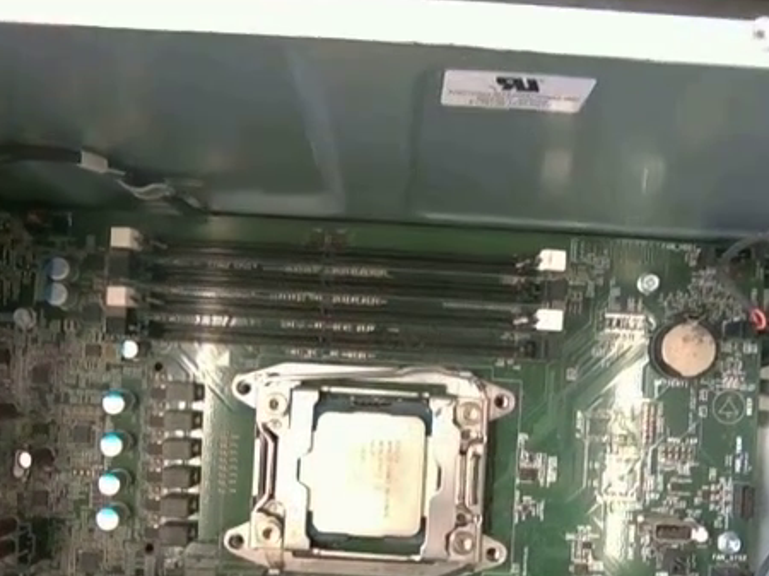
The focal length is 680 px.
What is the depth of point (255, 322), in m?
0.250
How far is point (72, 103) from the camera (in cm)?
16.4
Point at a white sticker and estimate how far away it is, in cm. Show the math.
Pixel: (477, 89)
Opposite edges: (443, 87), (588, 96)
Span in pixels = √((588 − 443)² + (96 − 87)²) = 145 px
True span ≈ 3.0 cm
Distance = focal length × true span ÷ span in pixels = 680 × 3.0 ÷ 145 = 14.1 cm
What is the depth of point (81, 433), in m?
0.249
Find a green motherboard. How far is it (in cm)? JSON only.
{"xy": [610, 452], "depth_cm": 25.3}
